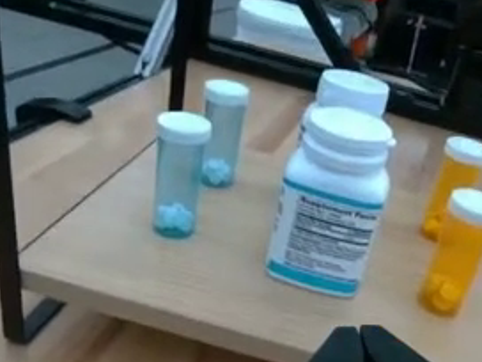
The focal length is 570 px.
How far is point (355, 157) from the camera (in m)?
0.249
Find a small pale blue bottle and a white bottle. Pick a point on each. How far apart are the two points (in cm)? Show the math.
Small pale blue bottle: pixel (181, 128), depth ≈ 27.4 cm
White bottle: pixel (335, 178), depth ≈ 25.3 cm
Difference across the image ≈ 7.7 cm
Depth difference = 27.4 - 25.3 = 2.1 cm
Distance = √(difference across the image² + depth difference²) = √(7.7² + 2.1²) = 8.0 cm
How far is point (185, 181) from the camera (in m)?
0.290
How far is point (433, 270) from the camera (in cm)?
29.1
